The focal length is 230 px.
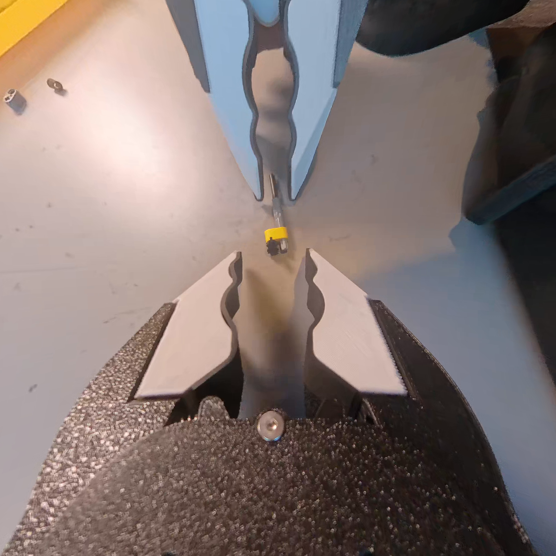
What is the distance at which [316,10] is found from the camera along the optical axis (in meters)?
0.109

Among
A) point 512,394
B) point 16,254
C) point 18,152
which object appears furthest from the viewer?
point 18,152

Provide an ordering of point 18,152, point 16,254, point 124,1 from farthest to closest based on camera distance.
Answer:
point 124,1 > point 18,152 > point 16,254

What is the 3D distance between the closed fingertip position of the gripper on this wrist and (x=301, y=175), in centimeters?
5.5

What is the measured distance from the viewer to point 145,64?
0.214 metres

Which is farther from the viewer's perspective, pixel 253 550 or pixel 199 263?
pixel 199 263

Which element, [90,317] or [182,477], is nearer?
[182,477]

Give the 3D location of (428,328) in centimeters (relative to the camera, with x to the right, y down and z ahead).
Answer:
(9.3, 3.1, 14.4)

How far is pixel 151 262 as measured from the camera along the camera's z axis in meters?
0.162

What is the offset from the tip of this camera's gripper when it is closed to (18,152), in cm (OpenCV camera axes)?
(-21.3, -8.9, 3.9)

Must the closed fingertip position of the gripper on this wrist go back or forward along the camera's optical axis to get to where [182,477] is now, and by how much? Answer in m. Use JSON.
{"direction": "back", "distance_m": 0.108}

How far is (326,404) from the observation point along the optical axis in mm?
60

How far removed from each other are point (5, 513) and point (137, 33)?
377 millimetres

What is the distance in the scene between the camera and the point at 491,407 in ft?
0.430

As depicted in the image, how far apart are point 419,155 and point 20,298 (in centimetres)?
30.3

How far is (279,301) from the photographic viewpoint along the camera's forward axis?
0.152 m

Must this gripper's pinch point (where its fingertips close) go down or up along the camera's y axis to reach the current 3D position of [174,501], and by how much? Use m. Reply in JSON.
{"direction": "down", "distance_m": 0.054}

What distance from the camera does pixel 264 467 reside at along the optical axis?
0.150 feet

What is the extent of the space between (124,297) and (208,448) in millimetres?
142

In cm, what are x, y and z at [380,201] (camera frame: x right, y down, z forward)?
(7.4, -5.6, 16.9)

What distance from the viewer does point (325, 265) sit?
0.118 meters

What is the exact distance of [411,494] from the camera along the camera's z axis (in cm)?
4.3

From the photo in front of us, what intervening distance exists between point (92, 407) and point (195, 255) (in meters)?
0.115

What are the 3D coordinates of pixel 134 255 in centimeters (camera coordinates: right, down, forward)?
(-10.1, -1.6, 16.4)

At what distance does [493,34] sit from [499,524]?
0.346 metres

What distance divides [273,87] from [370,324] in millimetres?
220

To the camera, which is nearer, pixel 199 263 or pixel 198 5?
pixel 198 5
